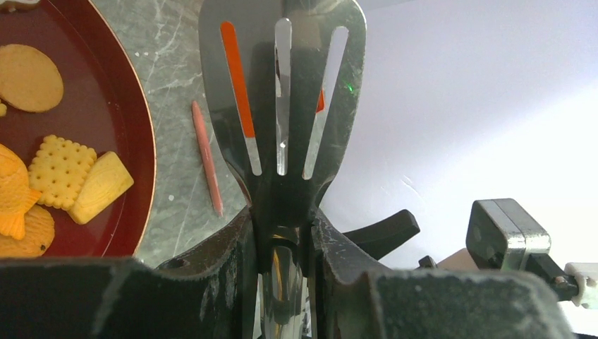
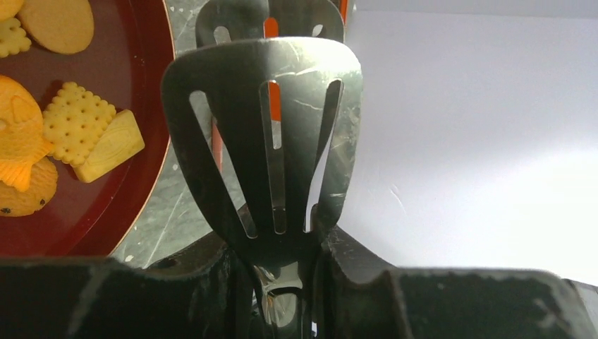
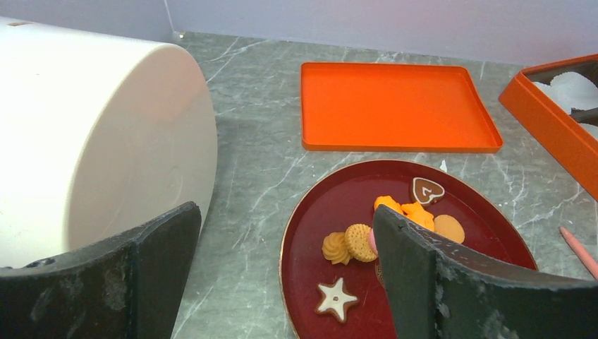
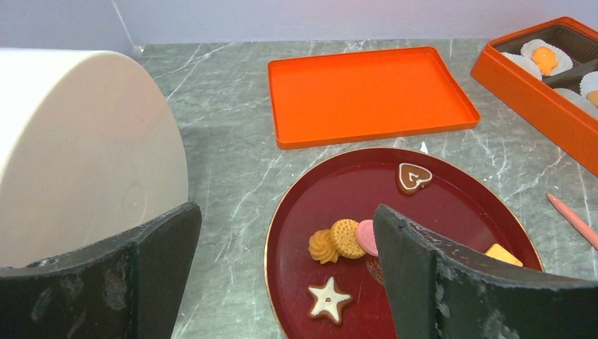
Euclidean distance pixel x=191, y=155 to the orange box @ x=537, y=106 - 528 millimetres
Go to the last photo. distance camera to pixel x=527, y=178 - 420 millimetres
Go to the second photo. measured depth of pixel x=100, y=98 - 219 millimetres
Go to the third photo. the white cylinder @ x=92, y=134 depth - 168 millimetres
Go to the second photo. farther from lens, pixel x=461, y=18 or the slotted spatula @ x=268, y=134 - pixel x=461, y=18
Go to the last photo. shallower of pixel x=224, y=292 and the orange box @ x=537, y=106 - pixel x=224, y=292
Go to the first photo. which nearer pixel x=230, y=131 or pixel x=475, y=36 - pixel x=230, y=131
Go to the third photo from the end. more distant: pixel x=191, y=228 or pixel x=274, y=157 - pixel x=191, y=228
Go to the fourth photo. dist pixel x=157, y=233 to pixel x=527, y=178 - 485 millimetres
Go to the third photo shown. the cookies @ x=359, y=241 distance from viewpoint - 361 millimetres
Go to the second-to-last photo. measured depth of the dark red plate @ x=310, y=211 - 408 millimetres
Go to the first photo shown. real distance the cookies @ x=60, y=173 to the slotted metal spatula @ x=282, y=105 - 201 millimetres
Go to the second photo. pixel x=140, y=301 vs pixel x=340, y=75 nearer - pixel x=140, y=301
